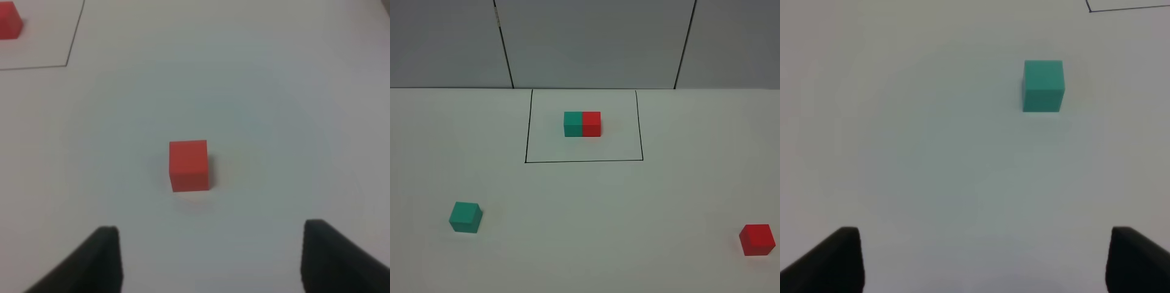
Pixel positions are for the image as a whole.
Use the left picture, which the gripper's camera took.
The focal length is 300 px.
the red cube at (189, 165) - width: 4 centimetres
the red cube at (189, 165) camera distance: 32 centimetres
